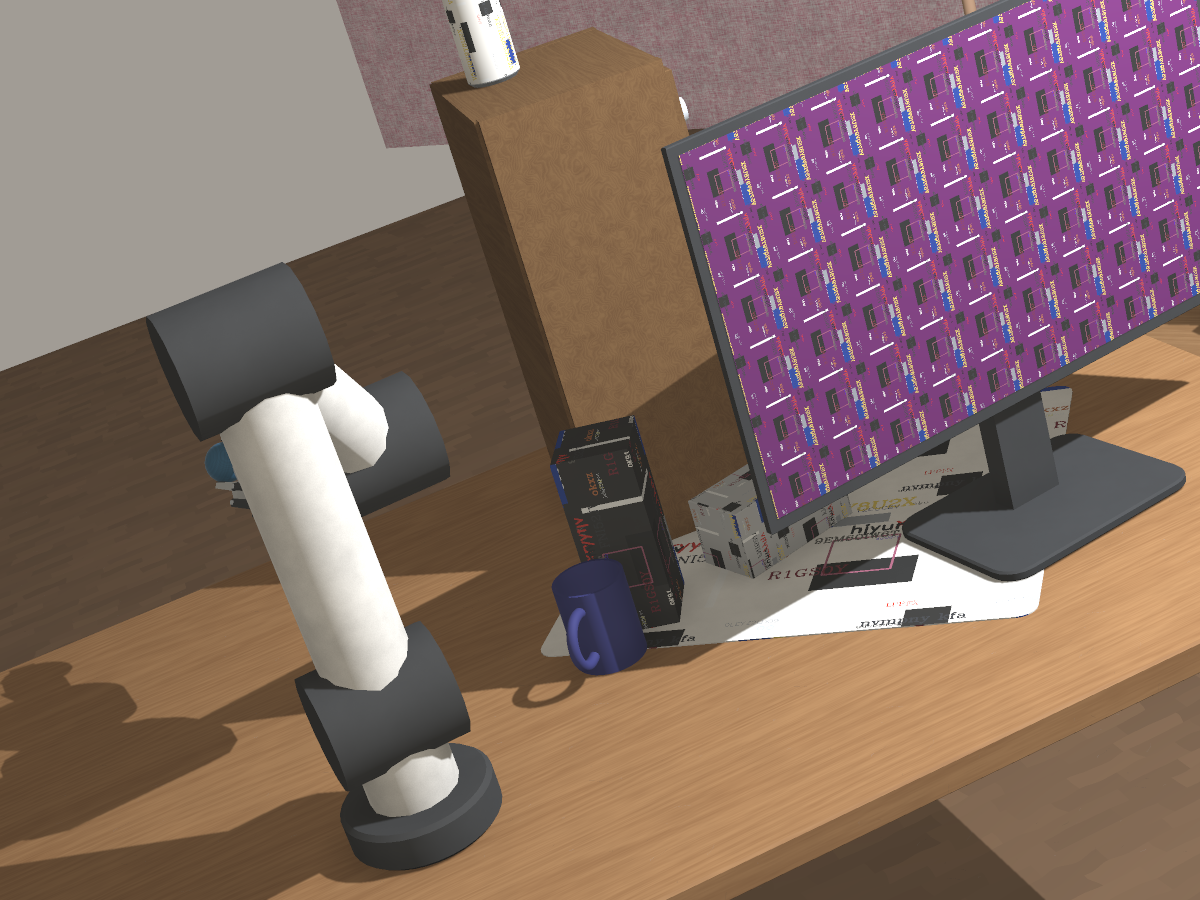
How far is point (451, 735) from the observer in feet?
4.791

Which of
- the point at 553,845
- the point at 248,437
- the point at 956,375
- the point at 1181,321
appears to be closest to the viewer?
the point at 248,437

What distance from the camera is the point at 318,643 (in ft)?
4.640

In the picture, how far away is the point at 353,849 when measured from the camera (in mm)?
1488

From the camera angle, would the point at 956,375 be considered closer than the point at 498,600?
Yes

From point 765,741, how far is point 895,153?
1.611ft

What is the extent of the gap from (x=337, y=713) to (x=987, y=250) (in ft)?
2.209

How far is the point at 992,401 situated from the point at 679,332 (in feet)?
1.029

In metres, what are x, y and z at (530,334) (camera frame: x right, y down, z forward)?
(-0.068, -0.114, 1.822)

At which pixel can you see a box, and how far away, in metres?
(619, 513), 1.650 metres

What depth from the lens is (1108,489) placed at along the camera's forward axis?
167.1 centimetres

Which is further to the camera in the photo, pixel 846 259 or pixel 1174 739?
pixel 1174 739

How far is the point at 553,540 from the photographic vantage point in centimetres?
192.4

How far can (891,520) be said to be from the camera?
1755 millimetres

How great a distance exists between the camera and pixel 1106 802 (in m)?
2.495

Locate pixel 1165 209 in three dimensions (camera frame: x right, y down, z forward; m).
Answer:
(0.512, -0.218, 1.675)

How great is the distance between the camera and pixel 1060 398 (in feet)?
6.191

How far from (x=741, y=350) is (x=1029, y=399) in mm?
324
